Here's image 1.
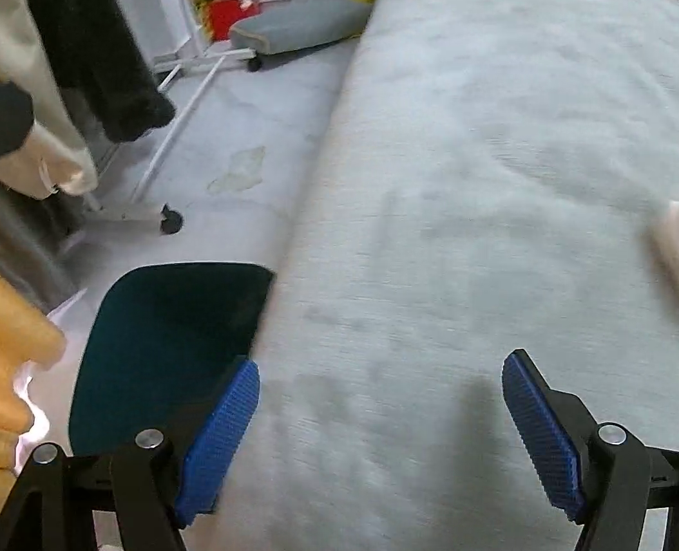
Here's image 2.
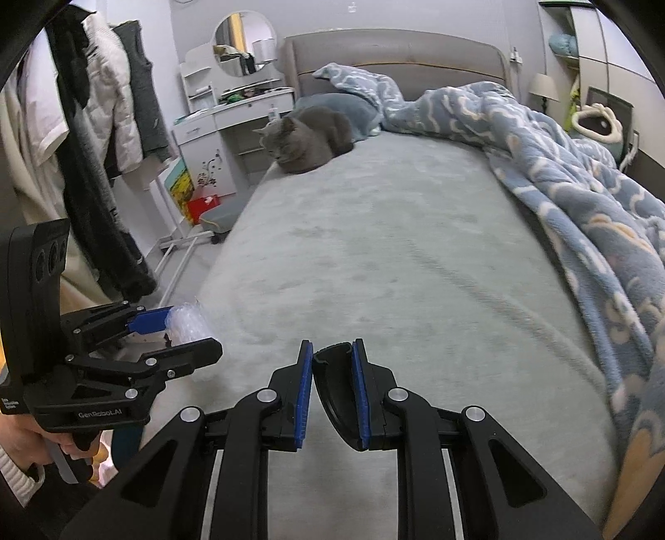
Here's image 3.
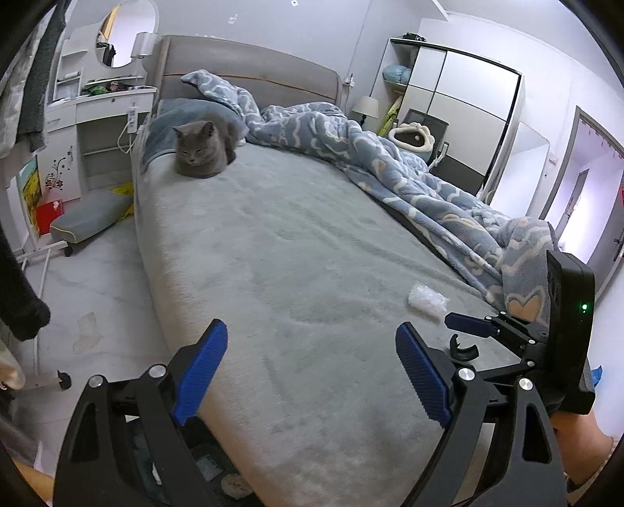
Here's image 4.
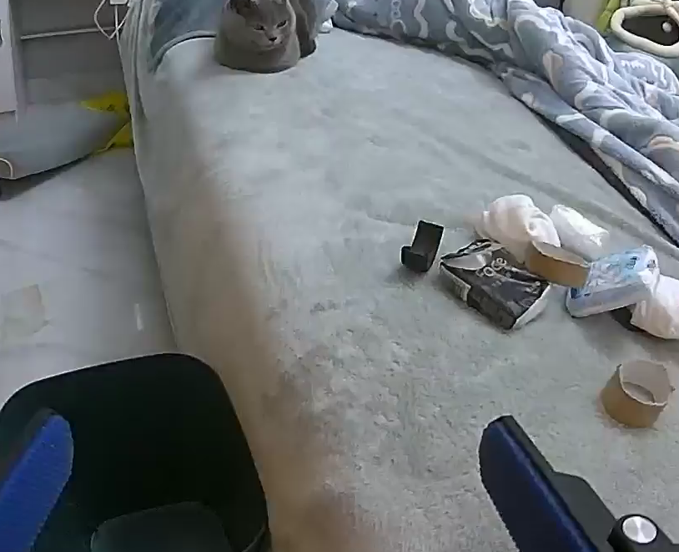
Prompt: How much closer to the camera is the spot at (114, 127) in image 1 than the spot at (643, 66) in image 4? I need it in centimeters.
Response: 75.0 cm.

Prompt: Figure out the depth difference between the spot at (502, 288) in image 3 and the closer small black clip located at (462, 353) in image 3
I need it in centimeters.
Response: 11.6 cm.

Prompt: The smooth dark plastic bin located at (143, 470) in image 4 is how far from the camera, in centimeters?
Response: 55.5 cm.

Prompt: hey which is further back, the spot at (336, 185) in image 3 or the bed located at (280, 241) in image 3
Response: The spot at (336, 185) in image 3.

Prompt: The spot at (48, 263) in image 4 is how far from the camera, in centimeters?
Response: 96.4 cm.

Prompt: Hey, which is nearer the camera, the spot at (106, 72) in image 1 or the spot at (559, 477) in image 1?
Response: The spot at (559, 477) in image 1.

